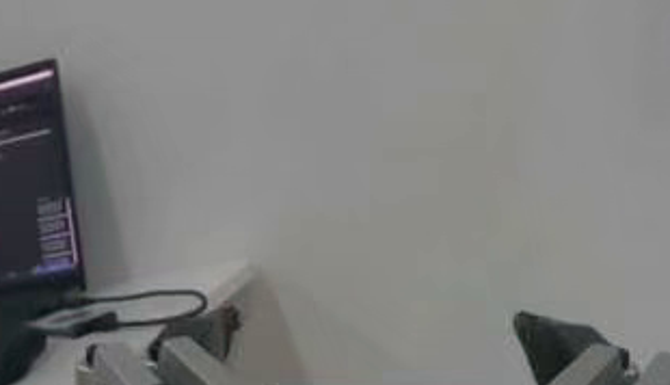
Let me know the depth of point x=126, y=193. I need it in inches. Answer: Approx. 31.9 in.
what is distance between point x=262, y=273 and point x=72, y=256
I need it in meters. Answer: Approx. 0.213 m.
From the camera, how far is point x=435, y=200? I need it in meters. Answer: Approx. 0.711 m.
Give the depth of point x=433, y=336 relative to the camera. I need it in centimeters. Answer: Approx. 72.7 cm.
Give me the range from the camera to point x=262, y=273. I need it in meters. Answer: Approx. 0.772 m.
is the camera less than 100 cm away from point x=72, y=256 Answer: Yes.
